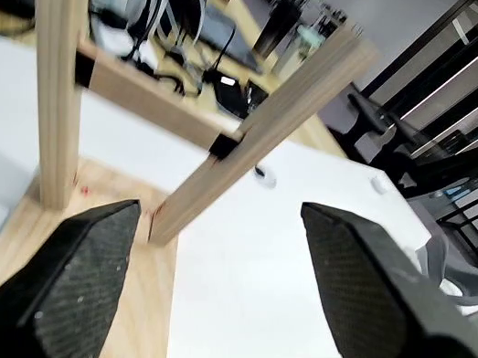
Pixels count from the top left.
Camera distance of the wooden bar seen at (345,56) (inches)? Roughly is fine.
In camera coordinates, the wooden bar seen at (345,56) has a depth of 6 inches.
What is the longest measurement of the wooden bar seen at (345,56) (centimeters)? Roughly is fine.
The physical length of the wooden bar seen at (345,56) comes to roughly 23 centimeters.
